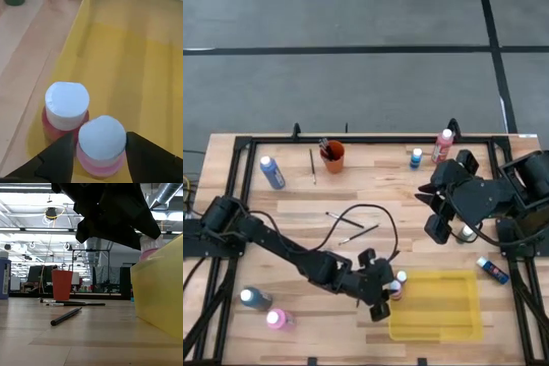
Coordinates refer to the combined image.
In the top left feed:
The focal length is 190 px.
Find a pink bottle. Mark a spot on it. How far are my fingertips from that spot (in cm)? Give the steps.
Where the fingertips would meet: pixel (103, 138), depth ≈ 11.0 cm
Pink bottle: pixel (101, 146), depth ≈ 9.9 cm
Ahead = object depth - fingertip depth = 9.9 - 11.0 = -1.1 cm
Right of the fingertips ≈ -0.2 cm
Down from the fingertips ≈ 0.3 cm
Total distance = sqrt(ahead^2 + right^2 + down^2) = sqrt((-1.1)^2 + (-0.2)^2 + 0.3^2) = 1.2 cm
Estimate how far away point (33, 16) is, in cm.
28.3
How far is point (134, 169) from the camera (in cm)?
9.2
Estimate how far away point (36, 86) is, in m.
0.228
